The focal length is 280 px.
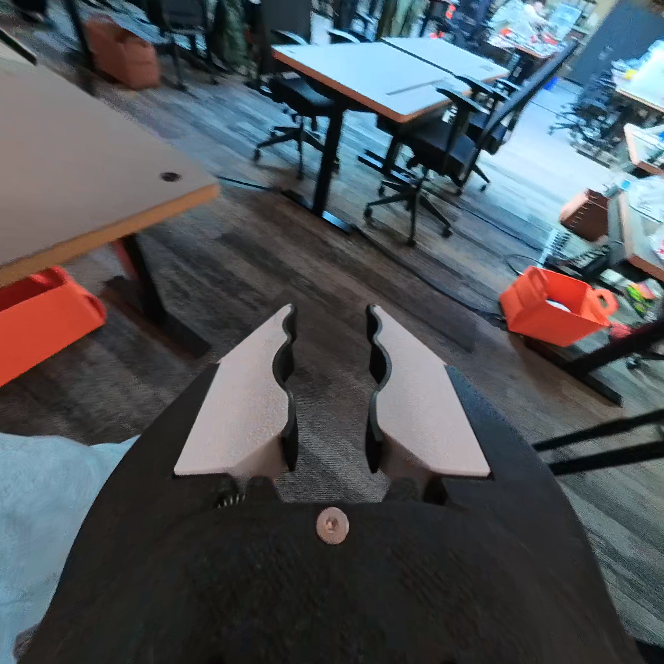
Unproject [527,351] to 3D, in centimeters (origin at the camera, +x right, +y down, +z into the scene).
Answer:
(114.8, 11.5, 163.5)

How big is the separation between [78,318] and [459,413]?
136.7 cm

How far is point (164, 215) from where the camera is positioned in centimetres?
54.4

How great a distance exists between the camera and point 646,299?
2148 mm

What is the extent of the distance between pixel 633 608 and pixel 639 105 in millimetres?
5901

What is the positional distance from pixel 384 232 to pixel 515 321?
1.016m

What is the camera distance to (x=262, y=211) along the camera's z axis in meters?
1.806

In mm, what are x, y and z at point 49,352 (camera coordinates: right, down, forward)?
(-1028, 74, 1013)

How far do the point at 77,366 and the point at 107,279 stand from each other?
44.7 cm

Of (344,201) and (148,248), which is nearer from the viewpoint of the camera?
(148,248)

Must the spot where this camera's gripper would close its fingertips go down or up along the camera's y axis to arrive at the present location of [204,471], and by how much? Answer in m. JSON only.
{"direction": "down", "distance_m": 0.045}

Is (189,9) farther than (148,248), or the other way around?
(189,9)

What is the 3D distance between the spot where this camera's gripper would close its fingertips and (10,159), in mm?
734

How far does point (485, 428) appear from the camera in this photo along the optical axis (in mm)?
72

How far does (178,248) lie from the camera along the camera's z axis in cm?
147.6

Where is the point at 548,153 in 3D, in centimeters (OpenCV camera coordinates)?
(308.3, -254.2, 396.4)

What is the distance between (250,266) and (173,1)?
8.259 ft

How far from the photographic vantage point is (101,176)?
20.89 inches

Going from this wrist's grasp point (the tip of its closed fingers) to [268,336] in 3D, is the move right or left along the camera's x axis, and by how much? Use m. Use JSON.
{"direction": "left", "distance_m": 0.024}

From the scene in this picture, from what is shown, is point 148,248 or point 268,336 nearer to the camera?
point 268,336

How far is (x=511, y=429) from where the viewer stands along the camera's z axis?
72 mm

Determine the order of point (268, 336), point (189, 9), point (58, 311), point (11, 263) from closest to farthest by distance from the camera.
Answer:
1. point (268, 336)
2. point (11, 263)
3. point (58, 311)
4. point (189, 9)

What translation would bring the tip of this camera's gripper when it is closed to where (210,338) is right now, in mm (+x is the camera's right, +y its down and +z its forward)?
(-536, 41, 1073)

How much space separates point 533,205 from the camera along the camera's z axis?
2828mm

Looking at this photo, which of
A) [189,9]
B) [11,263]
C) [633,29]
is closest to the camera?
[11,263]

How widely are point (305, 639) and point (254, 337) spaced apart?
0.083m

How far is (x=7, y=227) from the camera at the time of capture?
41.9cm
